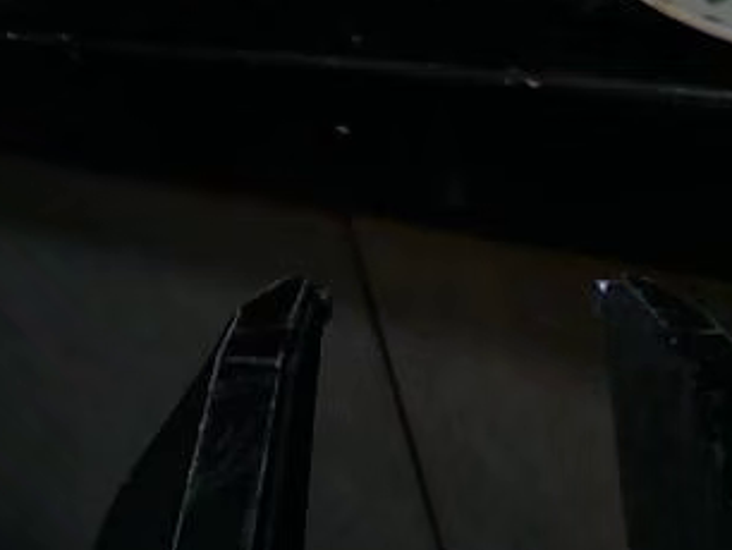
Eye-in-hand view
Input: Which has the lower depth value, pixel (x=682, y=496) or pixel (x=266, y=235)?
Output: pixel (x=682, y=496)
Input: Which is nearer to us in this shot, pixel (x=575, y=92) or pixel (x=211, y=541)?
Output: pixel (x=211, y=541)
Input: Tell me the distance from the viewpoint to pixel (x=137, y=493). In cm, please. Digits only.
Output: 7.7
Input: Looking at this photo, what's the depth of pixel (x=271, y=489)? In cm, please. Digits only.
Output: 7.5
Input: What's the depth to pixel (x=161, y=508)? In cm, please. Digits only.
Output: 7.5
Input: how far away is pixel (x=161, y=508) from pixel (x=211, y=541)
In cm, please. Digits only.
Output: 0.6
